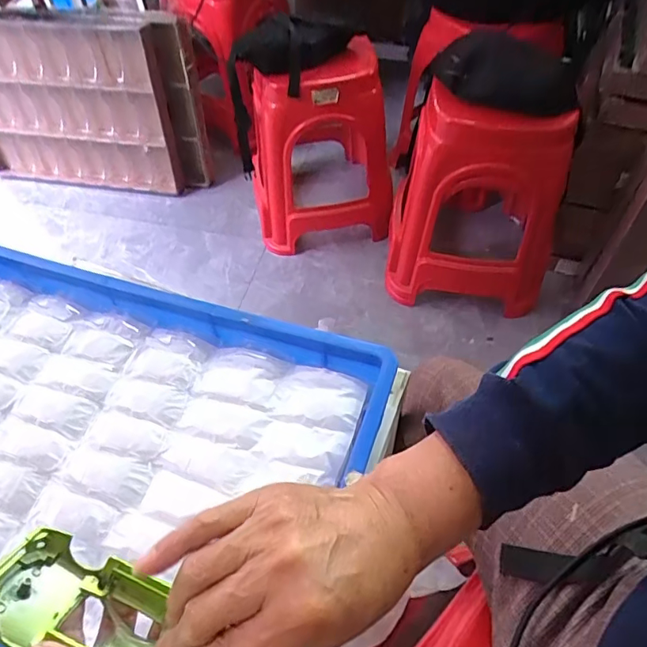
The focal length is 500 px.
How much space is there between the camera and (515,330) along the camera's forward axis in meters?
1.22

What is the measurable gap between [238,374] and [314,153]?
1342 millimetres

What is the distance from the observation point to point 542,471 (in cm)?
27.6

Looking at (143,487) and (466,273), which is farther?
(466,273)

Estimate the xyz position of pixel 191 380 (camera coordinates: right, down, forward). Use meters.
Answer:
(-0.140, 0.060, 0.527)

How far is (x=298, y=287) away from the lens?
1.38 metres

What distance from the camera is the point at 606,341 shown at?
0.28m

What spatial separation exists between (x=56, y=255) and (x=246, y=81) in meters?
0.80

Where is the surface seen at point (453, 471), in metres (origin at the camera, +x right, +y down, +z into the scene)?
(0.070, 0.079, 0.268)

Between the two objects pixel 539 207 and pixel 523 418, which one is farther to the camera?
pixel 539 207

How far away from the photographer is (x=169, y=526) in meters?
0.44

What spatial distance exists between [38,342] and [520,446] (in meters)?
0.52

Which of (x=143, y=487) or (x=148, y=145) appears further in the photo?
(x=148, y=145)

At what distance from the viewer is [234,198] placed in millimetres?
1590

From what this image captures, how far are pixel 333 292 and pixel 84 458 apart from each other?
0.93 meters

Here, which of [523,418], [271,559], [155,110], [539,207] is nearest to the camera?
[271,559]

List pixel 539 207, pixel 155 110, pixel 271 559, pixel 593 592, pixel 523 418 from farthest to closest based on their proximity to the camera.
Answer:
1. pixel 155 110
2. pixel 539 207
3. pixel 593 592
4. pixel 523 418
5. pixel 271 559

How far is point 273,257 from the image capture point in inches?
55.93

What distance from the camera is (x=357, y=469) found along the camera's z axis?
1.431 feet

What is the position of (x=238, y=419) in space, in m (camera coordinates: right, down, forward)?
(-0.084, 0.095, 0.493)

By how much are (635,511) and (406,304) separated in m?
0.87

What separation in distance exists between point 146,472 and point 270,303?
0.86m

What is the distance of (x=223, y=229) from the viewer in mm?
1506
